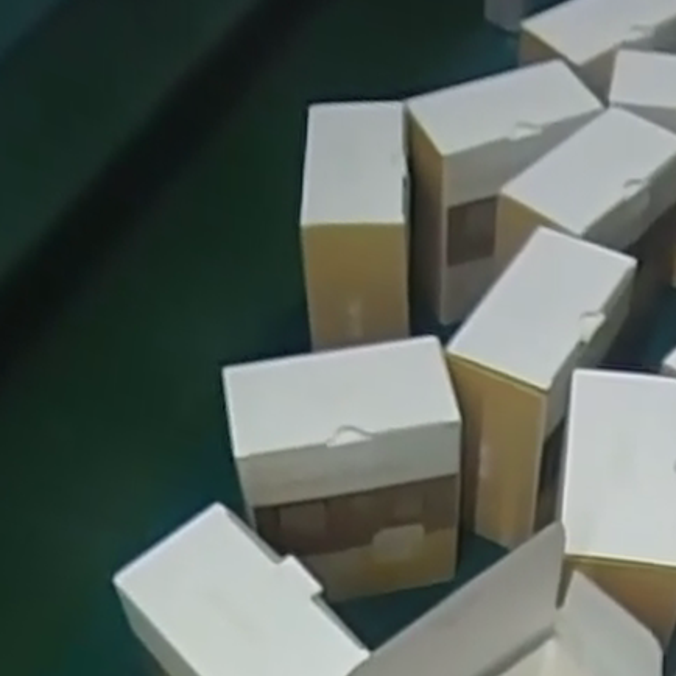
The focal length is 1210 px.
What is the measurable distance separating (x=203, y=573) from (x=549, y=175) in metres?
0.33

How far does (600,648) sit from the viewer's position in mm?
533

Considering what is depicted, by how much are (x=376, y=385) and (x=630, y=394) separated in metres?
0.14

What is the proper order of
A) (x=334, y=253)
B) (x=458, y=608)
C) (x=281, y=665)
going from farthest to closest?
(x=334, y=253)
(x=281, y=665)
(x=458, y=608)

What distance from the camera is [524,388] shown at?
0.65m

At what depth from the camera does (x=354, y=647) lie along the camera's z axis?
1.785 feet

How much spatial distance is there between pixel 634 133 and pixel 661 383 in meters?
0.21

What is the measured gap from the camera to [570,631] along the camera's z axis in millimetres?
544

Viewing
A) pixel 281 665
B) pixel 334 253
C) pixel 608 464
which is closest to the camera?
pixel 281 665

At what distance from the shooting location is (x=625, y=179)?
75.1cm

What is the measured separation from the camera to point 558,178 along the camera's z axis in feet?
2.42

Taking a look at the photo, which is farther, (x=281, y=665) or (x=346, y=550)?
(x=346, y=550)

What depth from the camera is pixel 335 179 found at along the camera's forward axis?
0.77 metres

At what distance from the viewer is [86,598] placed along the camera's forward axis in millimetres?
845

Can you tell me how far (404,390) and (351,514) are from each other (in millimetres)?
82

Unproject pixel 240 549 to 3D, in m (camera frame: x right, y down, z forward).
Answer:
(-0.047, 0.102, 0.581)

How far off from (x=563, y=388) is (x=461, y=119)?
215 mm

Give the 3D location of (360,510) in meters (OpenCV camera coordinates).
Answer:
(0.013, 0.096, 0.669)

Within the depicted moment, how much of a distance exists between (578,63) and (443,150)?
0.15 metres

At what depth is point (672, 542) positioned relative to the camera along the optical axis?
64.8cm

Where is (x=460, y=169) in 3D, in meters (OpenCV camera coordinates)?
(0.080, -0.110, 0.783)

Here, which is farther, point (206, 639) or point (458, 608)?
point (206, 639)

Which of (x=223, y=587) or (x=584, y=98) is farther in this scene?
(x=584, y=98)
